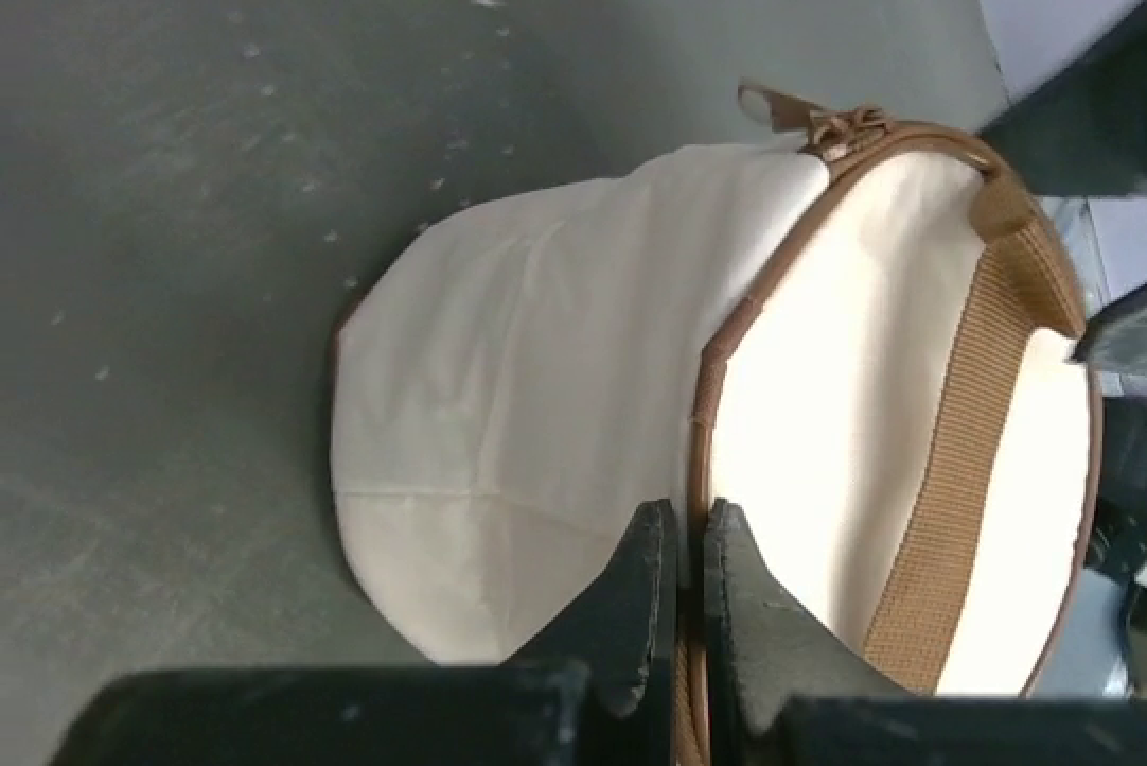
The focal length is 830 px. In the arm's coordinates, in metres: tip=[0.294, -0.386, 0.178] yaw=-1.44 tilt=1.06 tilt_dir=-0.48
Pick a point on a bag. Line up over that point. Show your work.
Bag: at (520, 395)
Spot straight below the gripper: (522, 490)
Error right in the picture: about -0.002 m
Error up in the picture: about 0.021 m
Picture right, in the arm's axes = (cos(yaw), sin(yaw)) = (cos(-1.44), sin(-1.44)) = (0.130, -0.991)
Picture up, in the arm's axes = (-sin(yaw), cos(yaw)) = (0.991, 0.130)
Move = error right * picture right + error up * picture up = -0.002 * (0.130, -0.991) + 0.021 * (0.991, 0.130) = (0.021, 0.005) m
Goal = tip + move = (0.294, -0.386) + (0.021, 0.005) = (0.315, -0.381) m
Distance to move = sqrt(0.021^2 + 0.005^2) = 0.022 m
Lined up to begin with (within 0.02 m)? 0.022 >= 0.02, so no
